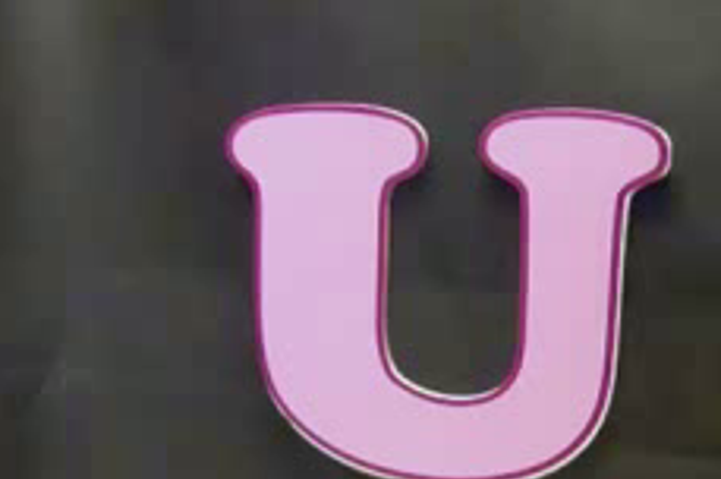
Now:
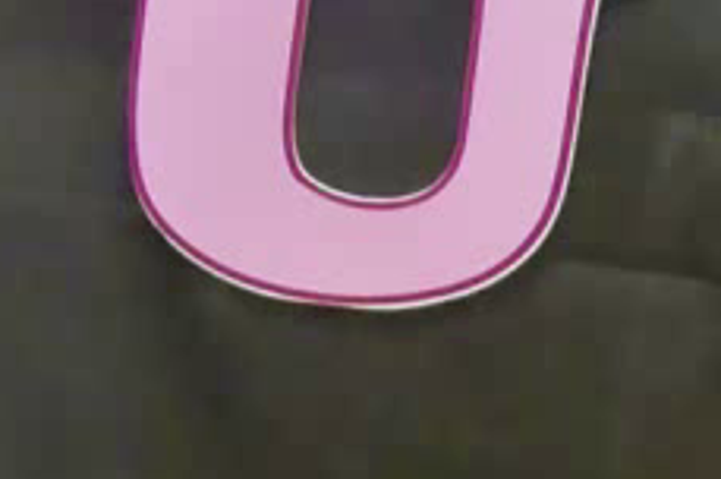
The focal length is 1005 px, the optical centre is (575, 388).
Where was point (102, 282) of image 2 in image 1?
[247, 455]
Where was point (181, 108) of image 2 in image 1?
[294, 320]
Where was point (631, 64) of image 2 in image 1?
[663, 270]
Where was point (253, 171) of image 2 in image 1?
[356, 373]
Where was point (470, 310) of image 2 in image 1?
out of view
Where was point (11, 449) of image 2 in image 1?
out of view
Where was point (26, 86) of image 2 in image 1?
[172, 297]
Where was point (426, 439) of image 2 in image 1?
out of view
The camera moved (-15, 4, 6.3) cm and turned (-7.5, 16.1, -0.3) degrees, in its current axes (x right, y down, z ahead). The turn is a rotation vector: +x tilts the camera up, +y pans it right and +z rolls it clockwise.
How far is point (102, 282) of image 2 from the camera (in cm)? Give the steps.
In image 1: (247, 455)
Lens distortion: too large to triangulate
Depth by eye ≈ 54.8 cm
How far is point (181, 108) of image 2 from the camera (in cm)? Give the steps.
In image 1: (294, 320)
Lens distortion: too large to triangulate
Depth by eye ≈ 51.9 cm
